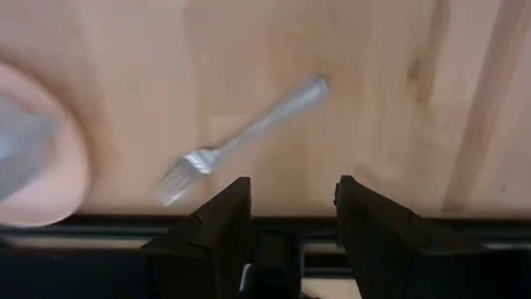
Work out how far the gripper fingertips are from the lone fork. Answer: 17.3 cm
